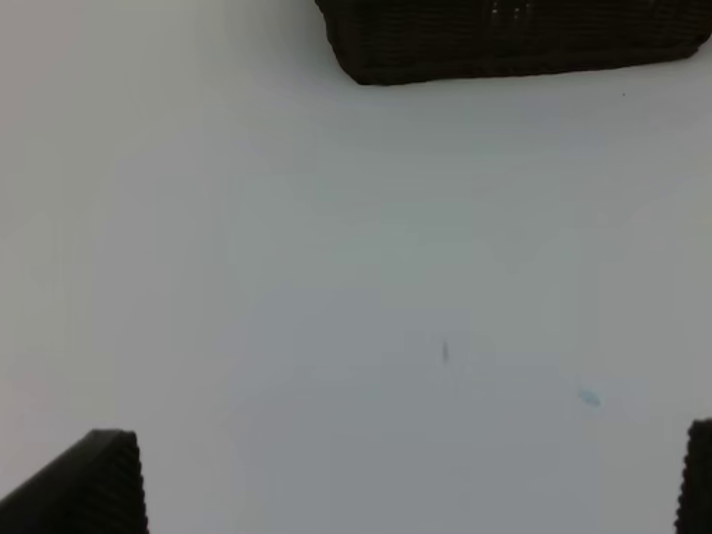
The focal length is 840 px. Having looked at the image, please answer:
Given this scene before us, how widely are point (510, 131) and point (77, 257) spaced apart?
18.6 cm

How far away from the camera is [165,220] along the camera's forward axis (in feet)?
1.105

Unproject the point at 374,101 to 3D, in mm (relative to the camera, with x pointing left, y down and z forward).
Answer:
(-8, -74, 377)

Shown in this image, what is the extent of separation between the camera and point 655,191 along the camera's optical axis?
1.131 feet

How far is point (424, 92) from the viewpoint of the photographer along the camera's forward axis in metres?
0.380

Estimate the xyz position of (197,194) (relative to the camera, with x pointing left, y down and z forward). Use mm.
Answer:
(64, -29, 345)

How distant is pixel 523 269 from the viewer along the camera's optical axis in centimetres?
32.2

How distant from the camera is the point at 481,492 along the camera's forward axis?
0.270 m

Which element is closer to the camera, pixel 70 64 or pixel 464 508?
pixel 464 508

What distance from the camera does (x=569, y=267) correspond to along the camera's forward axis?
0.322 metres

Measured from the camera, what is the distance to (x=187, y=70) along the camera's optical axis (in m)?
0.388

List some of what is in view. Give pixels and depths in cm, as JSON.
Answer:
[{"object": "dark basket", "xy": [520, 17], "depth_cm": 34.6}]

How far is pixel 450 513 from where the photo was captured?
266 mm

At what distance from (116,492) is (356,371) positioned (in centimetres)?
18.7

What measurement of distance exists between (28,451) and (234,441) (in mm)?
65

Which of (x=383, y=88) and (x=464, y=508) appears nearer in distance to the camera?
(x=464, y=508)

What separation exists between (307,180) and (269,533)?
14.5 cm

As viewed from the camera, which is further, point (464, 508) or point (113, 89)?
point (113, 89)
